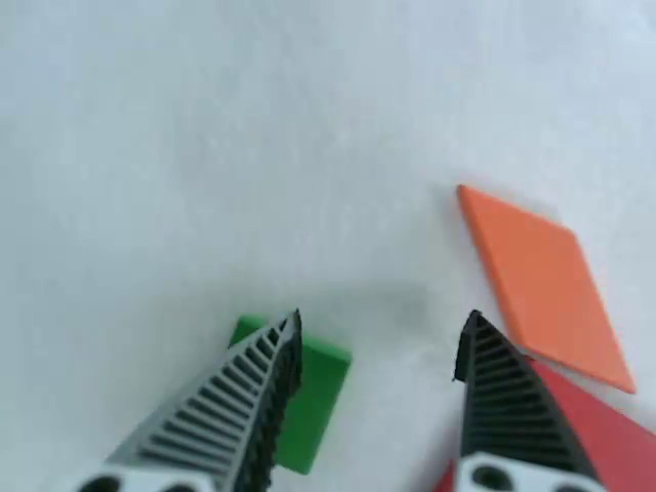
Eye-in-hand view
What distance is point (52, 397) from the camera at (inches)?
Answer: Approx. 5.7 in
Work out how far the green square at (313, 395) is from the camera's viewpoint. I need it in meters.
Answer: Approx. 0.135 m
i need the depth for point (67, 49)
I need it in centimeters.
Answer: Approx. 15.0 cm
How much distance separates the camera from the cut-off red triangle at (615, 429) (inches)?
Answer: Approx. 5.0 in
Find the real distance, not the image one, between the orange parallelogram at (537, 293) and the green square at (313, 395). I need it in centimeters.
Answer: Approx. 7.0 cm
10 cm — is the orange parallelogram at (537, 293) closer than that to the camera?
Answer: Nope
